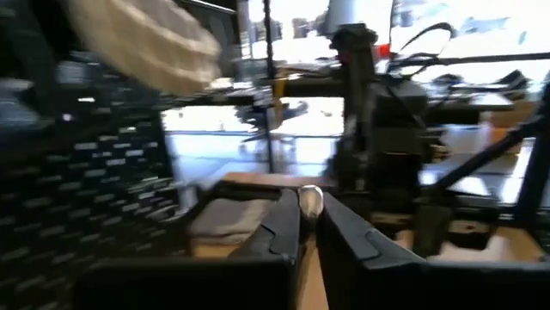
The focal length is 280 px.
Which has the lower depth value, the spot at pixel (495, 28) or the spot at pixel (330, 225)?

the spot at pixel (330, 225)

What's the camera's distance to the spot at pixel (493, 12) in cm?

approx. 255.8 cm

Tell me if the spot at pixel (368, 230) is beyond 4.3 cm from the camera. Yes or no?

yes

